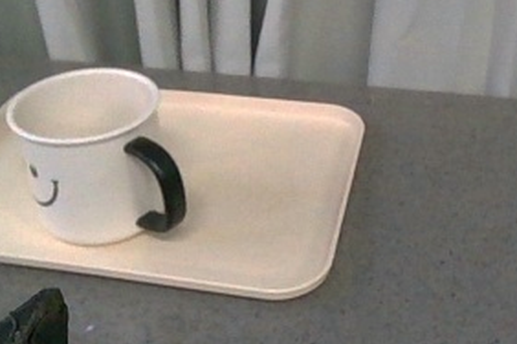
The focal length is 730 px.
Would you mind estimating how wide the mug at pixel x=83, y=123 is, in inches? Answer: Approximately 3.3 inches.
